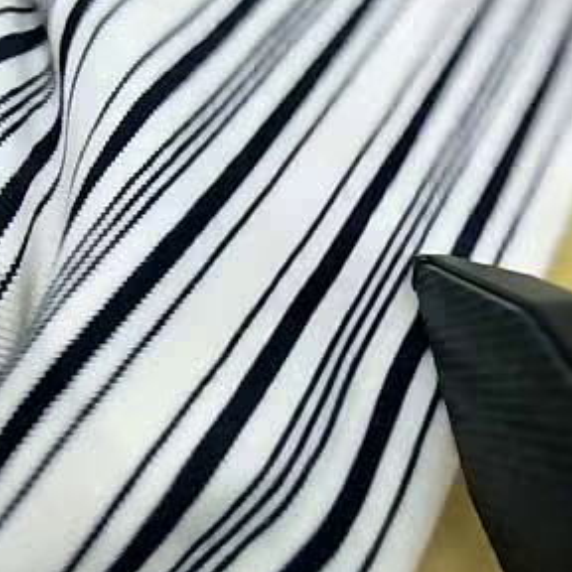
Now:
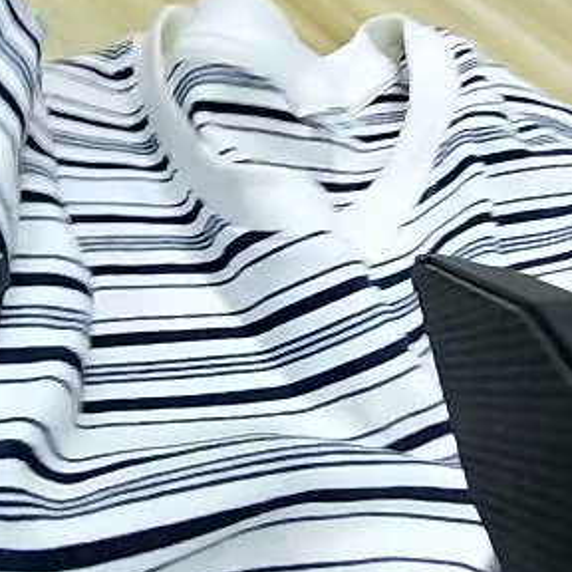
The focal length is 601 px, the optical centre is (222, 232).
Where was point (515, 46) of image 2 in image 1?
out of view
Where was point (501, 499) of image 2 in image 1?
on the gripper
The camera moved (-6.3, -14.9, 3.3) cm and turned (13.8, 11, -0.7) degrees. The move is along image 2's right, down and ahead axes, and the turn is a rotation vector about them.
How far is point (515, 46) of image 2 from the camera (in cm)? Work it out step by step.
In image 1: out of view, so can't triangulate
Estimated depth ≈ 27.2 cm
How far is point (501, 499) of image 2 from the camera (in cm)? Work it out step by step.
In image 1: it moves with the camera, so can't triangulate
Estimated depth ≈ 7.6 cm
